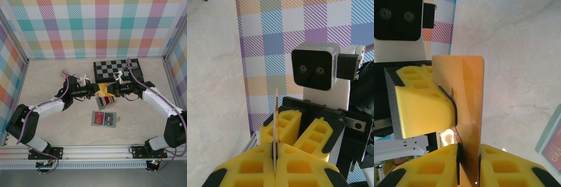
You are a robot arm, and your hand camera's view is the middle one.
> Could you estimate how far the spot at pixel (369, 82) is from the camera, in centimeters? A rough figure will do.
Approx. 20 centimeters
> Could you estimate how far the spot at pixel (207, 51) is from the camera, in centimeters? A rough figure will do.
Approx. 38 centimeters
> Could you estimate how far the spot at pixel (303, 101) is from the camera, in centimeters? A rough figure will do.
Approx. 17 centimeters
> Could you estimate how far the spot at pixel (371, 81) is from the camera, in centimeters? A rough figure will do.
Approx. 20 centimeters
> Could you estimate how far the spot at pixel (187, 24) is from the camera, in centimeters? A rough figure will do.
Approx. 31 centimeters
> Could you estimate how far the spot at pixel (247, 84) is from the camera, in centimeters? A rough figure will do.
Approx. 70 centimeters
